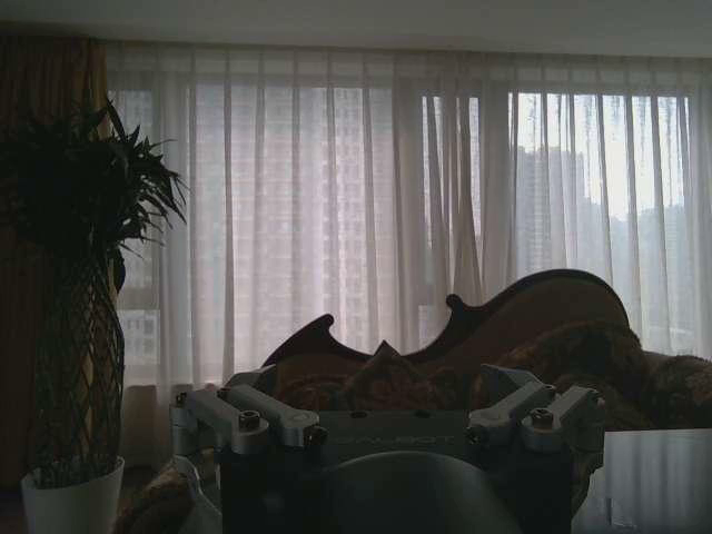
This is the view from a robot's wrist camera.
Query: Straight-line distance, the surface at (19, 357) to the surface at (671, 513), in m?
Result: The surface at (19, 357) and the surface at (671, 513) sit about 2.612 metres from each other.
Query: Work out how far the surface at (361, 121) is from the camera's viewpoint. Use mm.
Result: The camera sees the surface at (361, 121) at a depth of 2494 millimetres.
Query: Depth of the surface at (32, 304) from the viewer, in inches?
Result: The z-distance from the camera to the surface at (32, 304) is 84.6 inches.
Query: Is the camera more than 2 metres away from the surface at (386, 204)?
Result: Yes.
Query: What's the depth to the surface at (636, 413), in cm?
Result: Along the camera's viewing axis, the surface at (636, 413) is 146.9 centimetres out.
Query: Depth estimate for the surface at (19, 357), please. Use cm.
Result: Seen from the camera, the surface at (19, 357) lies at a depth of 212.8 centimetres.
